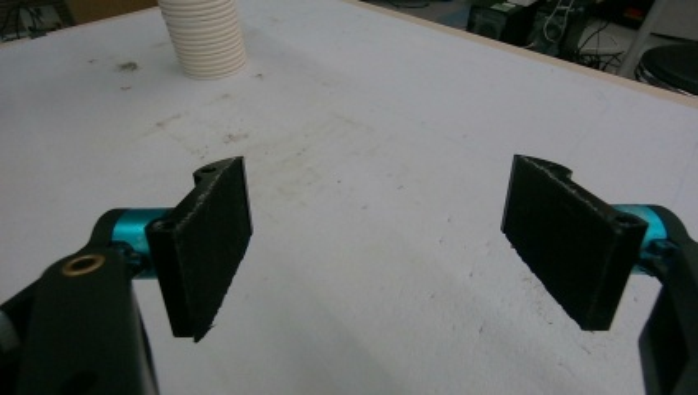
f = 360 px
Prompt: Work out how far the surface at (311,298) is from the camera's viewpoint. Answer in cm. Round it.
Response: 19 centimeters.

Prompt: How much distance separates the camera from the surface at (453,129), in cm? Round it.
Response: 31 centimeters.

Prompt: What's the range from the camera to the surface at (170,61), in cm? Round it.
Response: 41 centimeters.

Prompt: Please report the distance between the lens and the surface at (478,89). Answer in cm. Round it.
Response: 36 centimeters.

